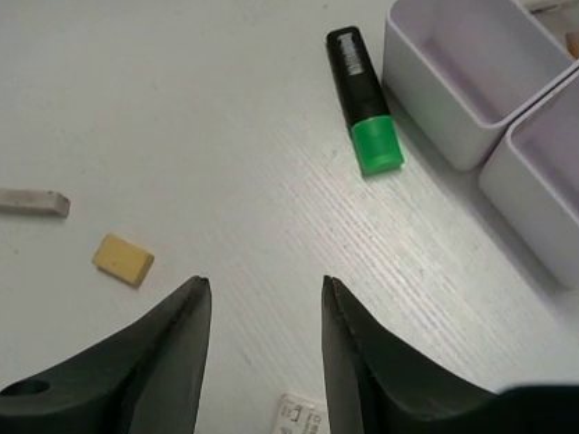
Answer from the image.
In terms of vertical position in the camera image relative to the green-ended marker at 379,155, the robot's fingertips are further down.
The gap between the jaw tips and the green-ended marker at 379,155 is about 21cm.
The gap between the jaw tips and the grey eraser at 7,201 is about 27cm.
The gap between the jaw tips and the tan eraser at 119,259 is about 22cm.
